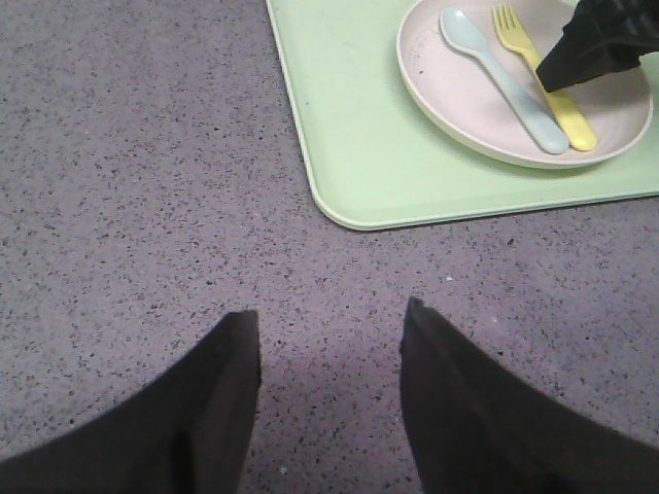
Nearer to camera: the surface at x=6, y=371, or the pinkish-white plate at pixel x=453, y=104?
the surface at x=6, y=371

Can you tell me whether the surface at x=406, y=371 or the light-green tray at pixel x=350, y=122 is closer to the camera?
the surface at x=406, y=371

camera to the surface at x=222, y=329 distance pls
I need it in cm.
10.4 centimeters

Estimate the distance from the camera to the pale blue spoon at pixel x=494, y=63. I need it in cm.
40.8 centimeters

